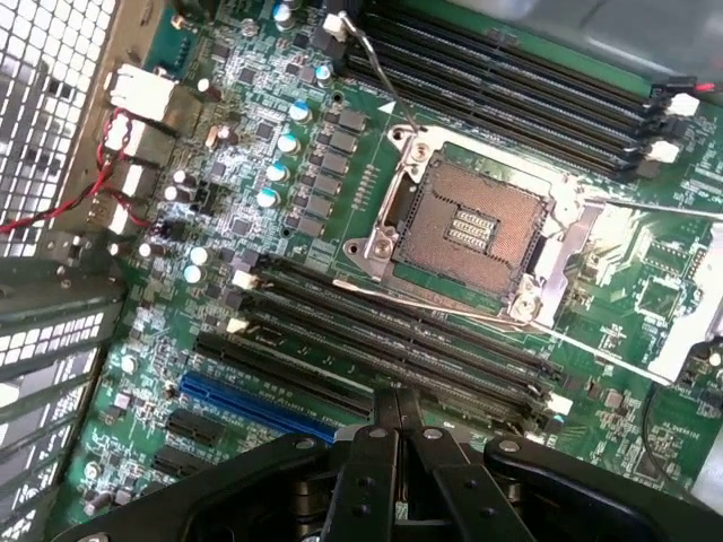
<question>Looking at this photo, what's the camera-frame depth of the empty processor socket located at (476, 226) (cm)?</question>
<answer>about 20.4 centimeters</answer>
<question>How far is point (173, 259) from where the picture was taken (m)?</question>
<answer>about 0.213 meters</answer>
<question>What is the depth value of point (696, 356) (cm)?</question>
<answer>about 18.8 centimeters</answer>
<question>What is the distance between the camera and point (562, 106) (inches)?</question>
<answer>about 7.7 inches</answer>
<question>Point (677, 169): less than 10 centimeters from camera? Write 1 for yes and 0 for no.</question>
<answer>0</answer>
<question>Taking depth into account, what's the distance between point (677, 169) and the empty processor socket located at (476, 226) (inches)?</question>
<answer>about 3.7 inches</answer>
